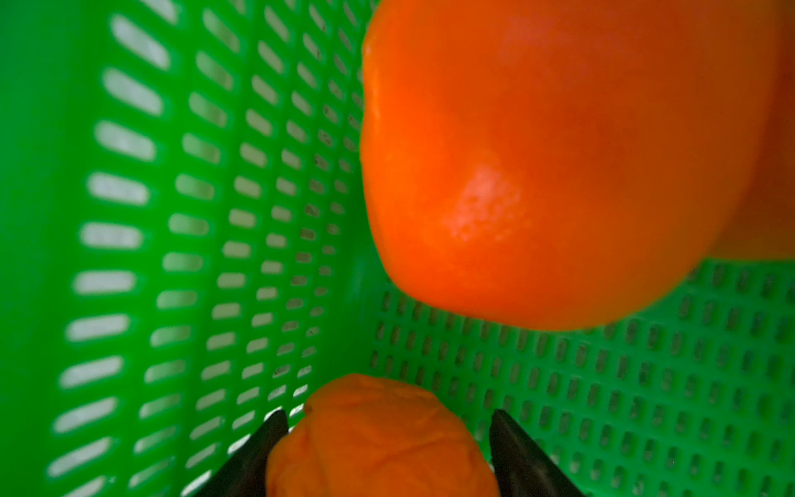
Which direction and how far sideways to align the fingertips with the orange @ (377, 439)?
Answer: Left 0.3 centimetres
